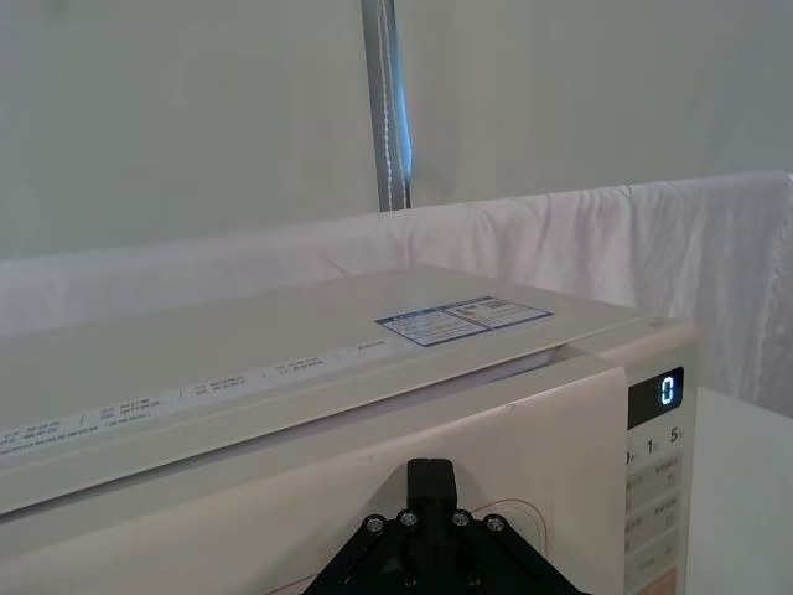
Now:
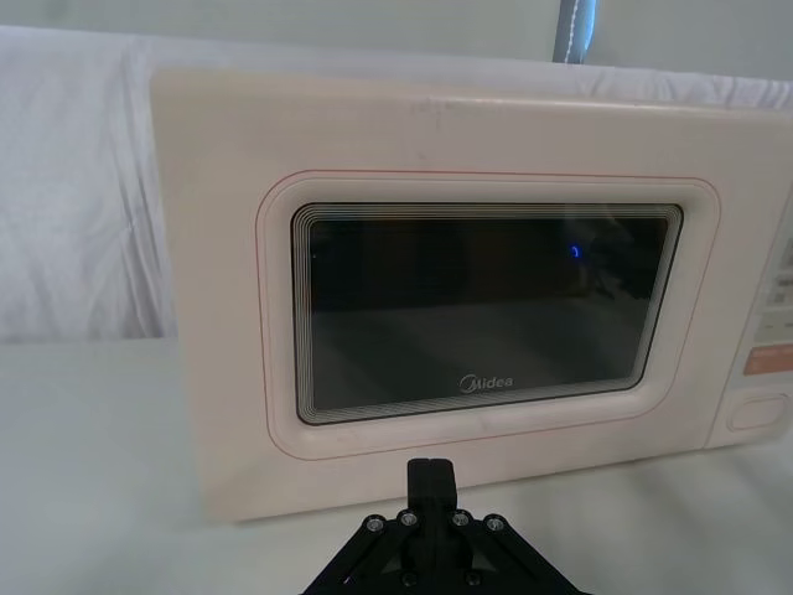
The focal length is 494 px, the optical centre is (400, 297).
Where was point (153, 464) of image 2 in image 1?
out of view
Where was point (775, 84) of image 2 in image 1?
[586, 194]
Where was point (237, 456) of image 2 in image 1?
out of view
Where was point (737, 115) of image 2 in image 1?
[511, 395]
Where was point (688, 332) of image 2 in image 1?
out of view
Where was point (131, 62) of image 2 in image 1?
out of view
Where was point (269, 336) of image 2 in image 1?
out of view
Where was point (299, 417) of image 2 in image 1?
out of view
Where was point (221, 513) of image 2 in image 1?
out of view
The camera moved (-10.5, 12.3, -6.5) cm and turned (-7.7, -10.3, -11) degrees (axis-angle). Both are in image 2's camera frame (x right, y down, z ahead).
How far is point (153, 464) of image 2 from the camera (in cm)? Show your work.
In image 1: out of view, so can't triangulate
Depth by eye ≈ 34.4 cm
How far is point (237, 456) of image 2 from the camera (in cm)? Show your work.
In image 1: out of view, so can't triangulate
Depth by eye ≈ 26.4 cm
